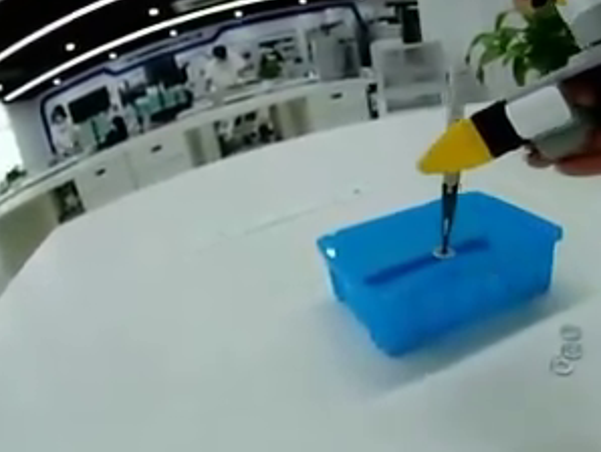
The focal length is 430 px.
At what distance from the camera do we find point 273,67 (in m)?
5.298

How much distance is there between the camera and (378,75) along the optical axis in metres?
2.720

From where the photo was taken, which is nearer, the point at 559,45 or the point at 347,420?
the point at 347,420

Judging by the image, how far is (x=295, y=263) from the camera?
0.442 meters

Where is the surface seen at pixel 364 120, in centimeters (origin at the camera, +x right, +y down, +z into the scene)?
(39.1, -70.5, 273.8)

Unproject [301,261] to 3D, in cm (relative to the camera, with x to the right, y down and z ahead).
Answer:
(0.1, 3.7, 44.3)

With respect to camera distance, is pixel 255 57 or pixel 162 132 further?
pixel 255 57

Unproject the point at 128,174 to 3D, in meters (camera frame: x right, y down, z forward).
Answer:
(-1.106, -0.367, 2.575)

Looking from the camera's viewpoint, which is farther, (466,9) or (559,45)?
(466,9)

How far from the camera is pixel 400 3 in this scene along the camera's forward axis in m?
5.137

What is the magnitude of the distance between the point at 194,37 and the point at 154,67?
2.077 ft

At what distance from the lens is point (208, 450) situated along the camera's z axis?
0.783 feet

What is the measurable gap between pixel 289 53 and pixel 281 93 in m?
2.838

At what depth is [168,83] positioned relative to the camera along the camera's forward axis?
5233mm

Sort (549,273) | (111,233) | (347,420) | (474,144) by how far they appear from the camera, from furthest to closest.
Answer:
1. (111,233)
2. (549,273)
3. (347,420)
4. (474,144)

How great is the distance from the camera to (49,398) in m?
0.338

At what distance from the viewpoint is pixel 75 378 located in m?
0.355

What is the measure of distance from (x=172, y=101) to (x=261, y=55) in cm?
125.5

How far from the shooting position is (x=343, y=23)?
5232mm

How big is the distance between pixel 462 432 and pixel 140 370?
0.270 meters

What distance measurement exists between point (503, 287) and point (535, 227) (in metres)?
0.065

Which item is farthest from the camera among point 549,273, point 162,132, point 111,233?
point 162,132

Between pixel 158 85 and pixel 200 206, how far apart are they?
16.901 feet
